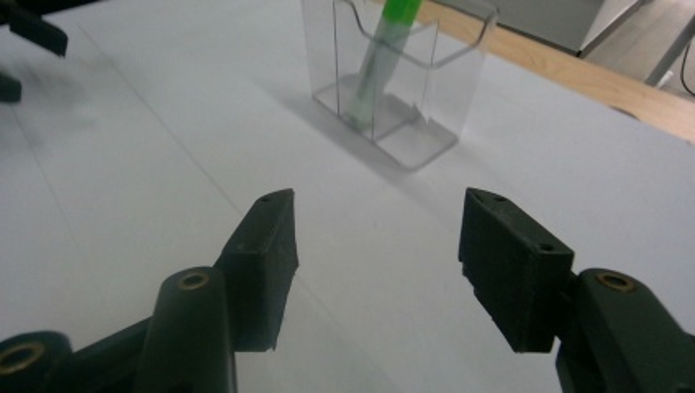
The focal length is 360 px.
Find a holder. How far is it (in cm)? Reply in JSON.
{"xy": [394, 79], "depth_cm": 22.1}
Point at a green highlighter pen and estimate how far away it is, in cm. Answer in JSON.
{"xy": [369, 74], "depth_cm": 23.7}
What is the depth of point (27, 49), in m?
0.38
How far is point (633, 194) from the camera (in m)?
0.25
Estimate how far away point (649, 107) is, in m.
0.34
